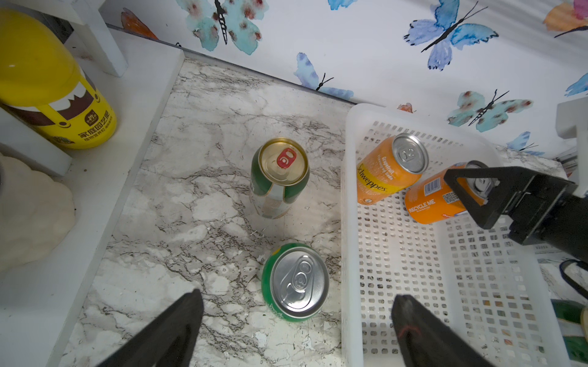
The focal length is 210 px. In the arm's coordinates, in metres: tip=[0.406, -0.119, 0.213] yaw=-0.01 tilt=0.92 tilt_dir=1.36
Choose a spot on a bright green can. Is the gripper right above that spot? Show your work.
Bright green can: at (295, 283)
Spot straight below the gripper: (270, 296)
Offset right in the picture ≈ 0.021 m
Offset up in the picture ≈ 0.009 m
Picture right, in the arm's axes = (cos(yaw), sin(yaw)) = (cos(-0.01), sin(-0.01)) = (1.000, -0.010)
Picture up, in the arm's axes = (-sin(yaw), cos(yaw)) = (0.010, 1.000)
Move = offset right × picture right + offset up × picture up = 0.021 × (1.000, -0.010) + 0.009 × (0.010, 1.000) = (0.021, 0.009) m
New position = tip + move = (0.406, -0.119) + (0.021, 0.009) = (0.427, -0.110) m
Length of the move = √(0.021² + 0.009²) = 0.023 m
Lined up (within 0.02 m)? 0.023 ≥ 0.02, so no
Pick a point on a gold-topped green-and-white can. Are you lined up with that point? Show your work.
Gold-topped green-and-white can: at (279, 177)
Spot straight below the gripper: (270, 296)
Offset right in the picture ≈ 0.003 m
Offset up in the picture ≈ 0.101 m
Picture right, in the arm's axes = (cos(yaw), sin(yaw)) = (cos(-0.01), sin(-0.01)) = (1.000, -0.010)
Picture up, in the arm's axes = (-sin(yaw), cos(yaw)) = (0.010, 1.000)
Move = offset right × picture right + offset up × picture up = 0.003 × (1.000, -0.010) + 0.101 × (0.010, 1.000) = (0.004, 0.101) m
New position = tip + move = (0.406, -0.119) + (0.004, 0.101) = (0.410, -0.018) m
Length of the move = √(0.004² + 0.101²) = 0.101 m
Lined up (within 0.02 m)? 0.101 ≥ 0.02, so no
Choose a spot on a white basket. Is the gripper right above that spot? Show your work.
White basket: at (350, 222)
Spot straight below the gripper: (270, 296)
Offset right in the picture ≈ 0.082 m
Offset up in the picture ≈ 0.066 m
Picture right, in the arm's axes = (cos(yaw), sin(yaw)) = (cos(-0.01), sin(-0.01)) = (1.000, -0.010)
Picture up, in the arm's axes = (-sin(yaw), cos(yaw)) = (0.010, 1.000)
Move = offset right × picture right + offset up × picture up = 0.082 × (1.000, -0.010) + 0.066 × (0.010, 1.000) = (0.083, 0.065) m
New position = tip + move = (0.406, -0.119) + (0.083, 0.065) = (0.489, -0.054) m
Length of the move = √(0.083² + 0.065²) = 0.105 m
Lined up (within 0.02 m)? 0.105 ≥ 0.02, so no
